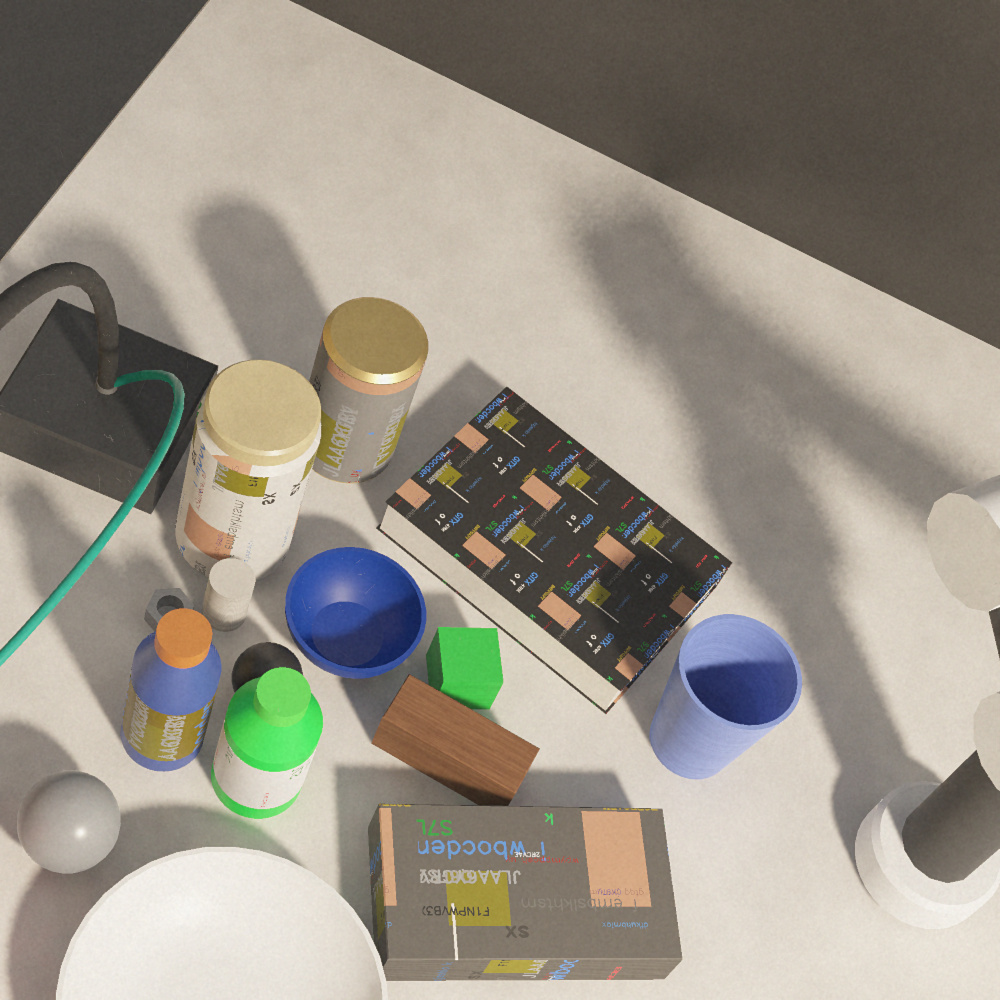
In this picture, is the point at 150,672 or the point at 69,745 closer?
the point at 150,672

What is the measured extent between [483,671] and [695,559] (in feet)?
0.573

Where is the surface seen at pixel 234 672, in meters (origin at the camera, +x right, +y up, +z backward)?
(-0.158, -0.103, -1.183)

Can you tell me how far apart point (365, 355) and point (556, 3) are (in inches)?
14.31

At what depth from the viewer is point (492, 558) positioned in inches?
49.63

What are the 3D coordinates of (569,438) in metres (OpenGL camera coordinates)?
(0.046, 0.041, -1.325)

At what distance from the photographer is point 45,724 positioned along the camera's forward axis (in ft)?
3.831

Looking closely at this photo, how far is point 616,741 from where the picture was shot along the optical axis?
4.104 feet

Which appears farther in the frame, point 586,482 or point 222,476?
point 586,482

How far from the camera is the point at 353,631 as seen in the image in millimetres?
1244

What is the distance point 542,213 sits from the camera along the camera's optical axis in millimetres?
1470

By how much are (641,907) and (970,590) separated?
26.7 cm

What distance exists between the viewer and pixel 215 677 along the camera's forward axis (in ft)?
3.627

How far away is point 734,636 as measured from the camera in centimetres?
121.7

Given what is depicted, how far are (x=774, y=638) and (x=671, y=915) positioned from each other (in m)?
0.178

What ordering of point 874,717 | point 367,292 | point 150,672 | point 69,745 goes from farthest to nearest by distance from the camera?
point 367,292 → point 874,717 → point 69,745 → point 150,672

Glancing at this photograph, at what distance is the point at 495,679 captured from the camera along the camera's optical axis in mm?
1211
